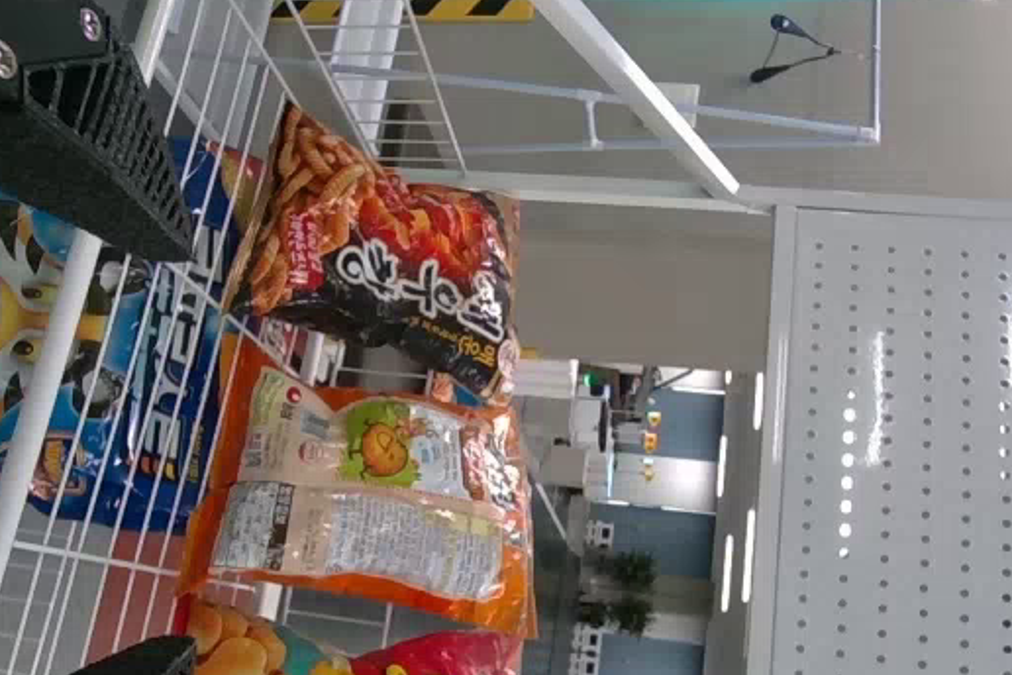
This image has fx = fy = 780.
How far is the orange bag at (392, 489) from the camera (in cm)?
51.5
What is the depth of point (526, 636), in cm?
52.3
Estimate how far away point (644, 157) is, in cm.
176.7
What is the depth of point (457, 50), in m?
2.012
